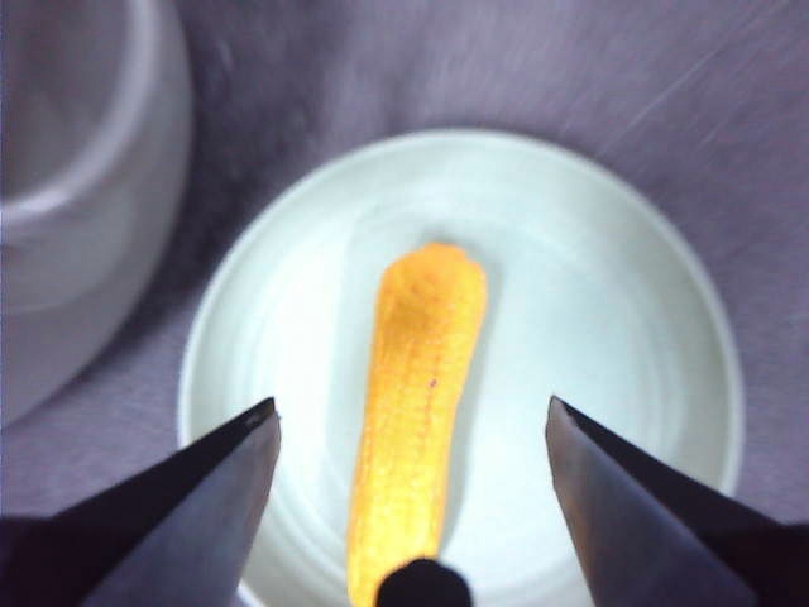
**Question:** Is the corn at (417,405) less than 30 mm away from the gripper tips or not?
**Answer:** no

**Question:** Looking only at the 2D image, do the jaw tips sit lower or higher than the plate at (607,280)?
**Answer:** lower

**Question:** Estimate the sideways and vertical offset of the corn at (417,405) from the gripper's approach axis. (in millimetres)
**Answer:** right: 1 mm; down: 29 mm

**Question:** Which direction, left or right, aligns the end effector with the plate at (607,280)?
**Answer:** right

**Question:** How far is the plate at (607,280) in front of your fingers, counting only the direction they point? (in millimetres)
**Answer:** 101 mm

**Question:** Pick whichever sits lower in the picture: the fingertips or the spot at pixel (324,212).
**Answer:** the fingertips

